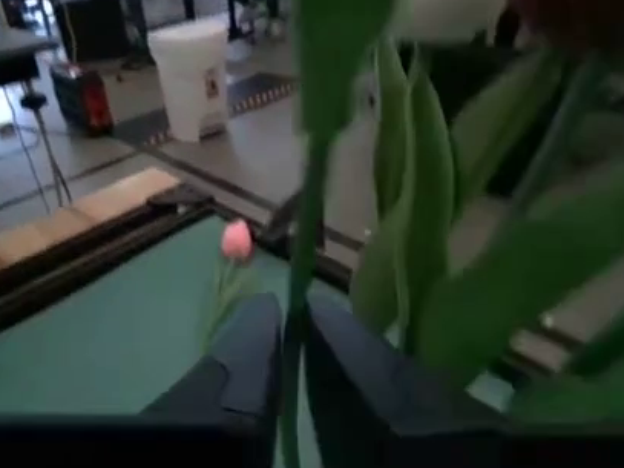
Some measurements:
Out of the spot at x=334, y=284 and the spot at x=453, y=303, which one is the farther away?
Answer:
It's the spot at x=334, y=284.
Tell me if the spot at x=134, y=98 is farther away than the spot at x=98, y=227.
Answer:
yes
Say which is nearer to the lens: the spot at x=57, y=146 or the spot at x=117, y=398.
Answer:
It's the spot at x=117, y=398.
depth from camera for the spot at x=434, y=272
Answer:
Around 5.1 inches.
